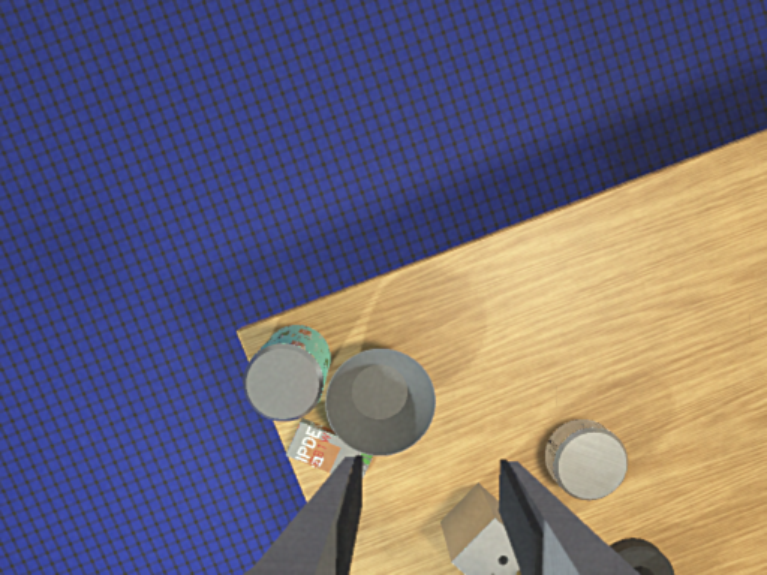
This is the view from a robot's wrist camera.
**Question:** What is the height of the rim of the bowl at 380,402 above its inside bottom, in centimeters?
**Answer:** 3.8

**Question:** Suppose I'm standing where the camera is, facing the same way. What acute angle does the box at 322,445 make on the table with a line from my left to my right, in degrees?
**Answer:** 24

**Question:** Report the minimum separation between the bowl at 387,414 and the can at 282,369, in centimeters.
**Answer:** 0.5

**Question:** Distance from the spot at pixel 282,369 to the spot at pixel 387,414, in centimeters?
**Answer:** 16.7

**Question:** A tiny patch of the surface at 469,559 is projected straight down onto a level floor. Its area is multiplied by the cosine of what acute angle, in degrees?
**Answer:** 1

